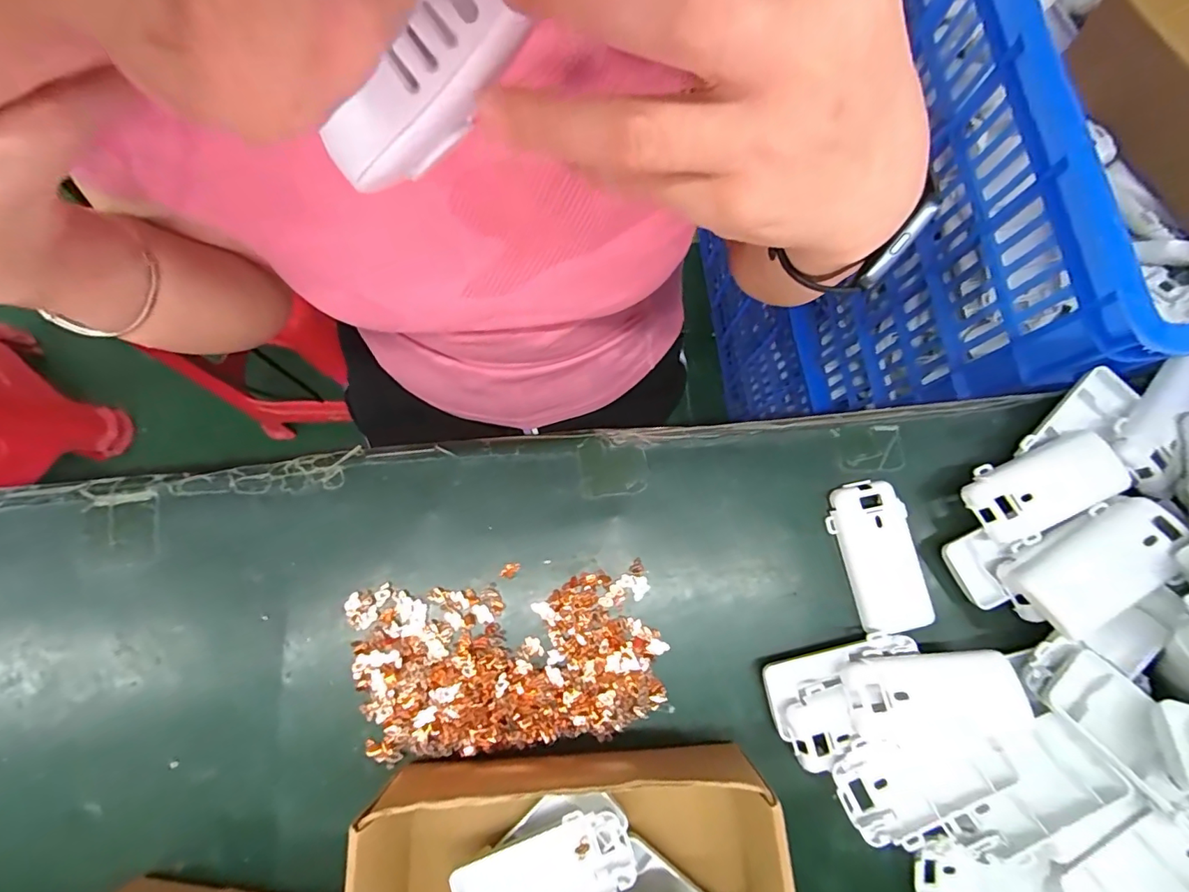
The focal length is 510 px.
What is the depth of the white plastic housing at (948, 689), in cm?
29.1
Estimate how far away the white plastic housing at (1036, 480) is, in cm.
32.3
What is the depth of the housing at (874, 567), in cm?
32.7
